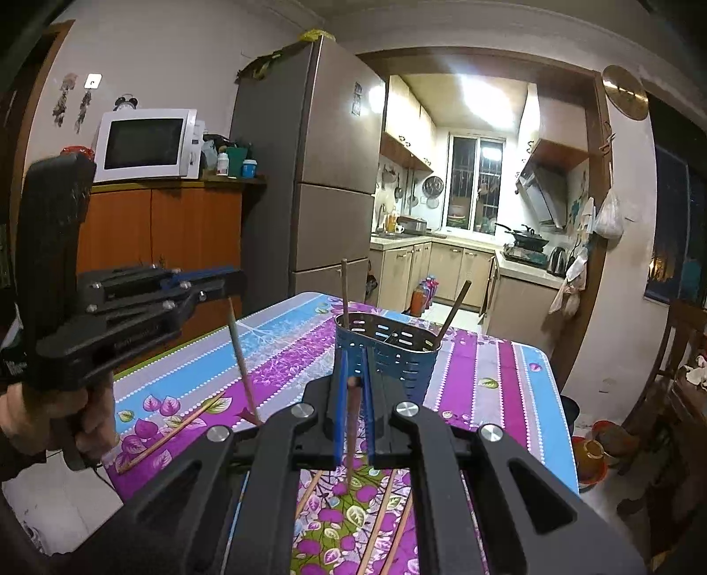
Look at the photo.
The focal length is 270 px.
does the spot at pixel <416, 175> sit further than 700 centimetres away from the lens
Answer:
no
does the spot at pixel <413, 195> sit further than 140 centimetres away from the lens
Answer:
yes
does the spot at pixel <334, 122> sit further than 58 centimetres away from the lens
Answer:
yes
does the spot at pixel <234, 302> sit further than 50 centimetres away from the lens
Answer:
yes
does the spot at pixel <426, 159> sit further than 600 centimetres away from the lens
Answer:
no
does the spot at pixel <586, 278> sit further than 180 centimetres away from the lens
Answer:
no
